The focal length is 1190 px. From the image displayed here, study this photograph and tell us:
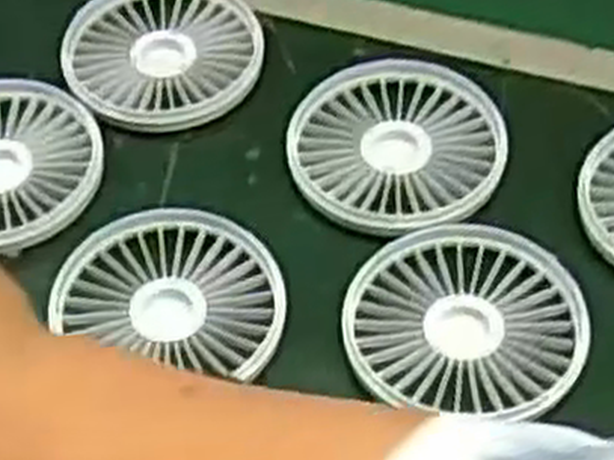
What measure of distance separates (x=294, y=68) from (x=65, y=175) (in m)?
0.113

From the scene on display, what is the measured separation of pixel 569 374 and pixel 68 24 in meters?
0.273

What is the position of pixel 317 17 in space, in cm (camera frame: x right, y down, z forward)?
(0.4, -9.6, 55.9)

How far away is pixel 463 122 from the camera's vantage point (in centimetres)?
50.5

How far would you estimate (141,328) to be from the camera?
447mm

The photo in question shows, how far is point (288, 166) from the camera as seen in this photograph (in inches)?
19.34

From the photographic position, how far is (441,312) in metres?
0.449

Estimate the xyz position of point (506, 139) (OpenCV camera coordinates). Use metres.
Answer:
(0.080, -0.036, 0.494)

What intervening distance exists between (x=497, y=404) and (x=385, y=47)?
0.186 meters

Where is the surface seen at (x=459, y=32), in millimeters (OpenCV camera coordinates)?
(68, -87, 550)

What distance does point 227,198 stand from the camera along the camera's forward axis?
0.492 metres

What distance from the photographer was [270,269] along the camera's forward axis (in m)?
0.463

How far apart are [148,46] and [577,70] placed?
0.616 ft

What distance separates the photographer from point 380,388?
425mm

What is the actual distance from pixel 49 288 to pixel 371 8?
8.11 inches

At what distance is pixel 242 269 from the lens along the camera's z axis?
1.531 ft

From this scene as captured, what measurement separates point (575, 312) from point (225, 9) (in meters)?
0.214

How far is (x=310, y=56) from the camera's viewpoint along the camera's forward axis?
0.540 metres
